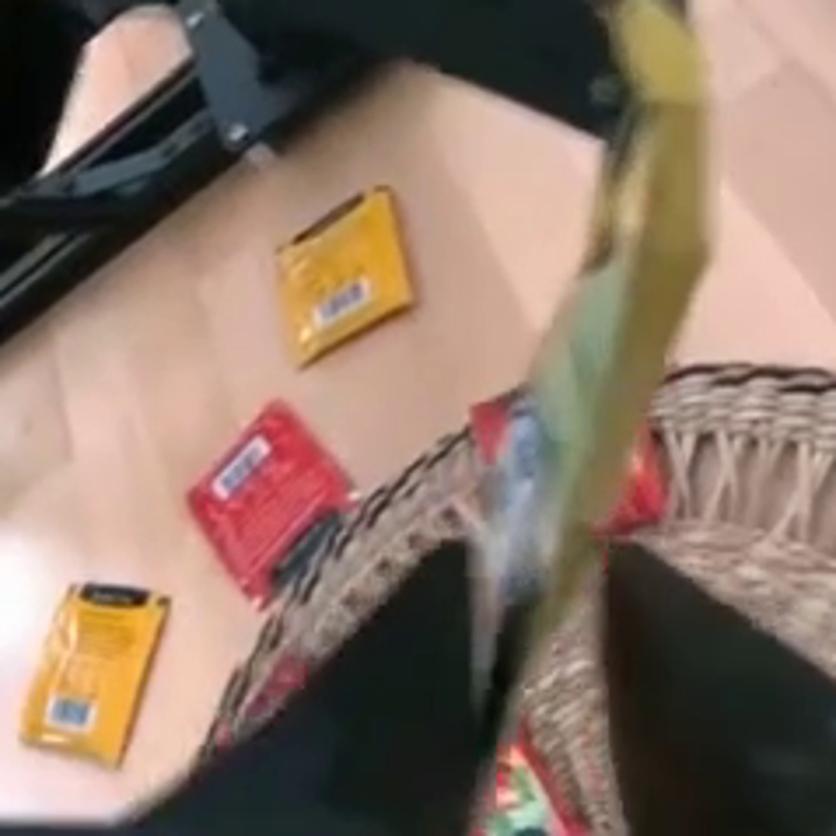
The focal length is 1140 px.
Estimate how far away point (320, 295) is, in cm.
52.6
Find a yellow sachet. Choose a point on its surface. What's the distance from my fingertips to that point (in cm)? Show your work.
Where the fingertips would meet: pixel (543, 606), depth ≈ 10.9 cm
Yellow sachet: pixel (78, 708), depth ≈ 49.9 cm
Forward = object depth − fingertip depth = 49.9 − 10.9 = 39.0 cm
Right of the fingertips ≈ -16.6 cm
Down from the fingertips ≈ 11.2 cm
Distance = √(forward² + right² + down²) = √(39.0² + (-16.6)² + 11.2²) = 43.8 cm
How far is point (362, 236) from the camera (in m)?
0.53
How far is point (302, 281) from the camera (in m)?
0.54
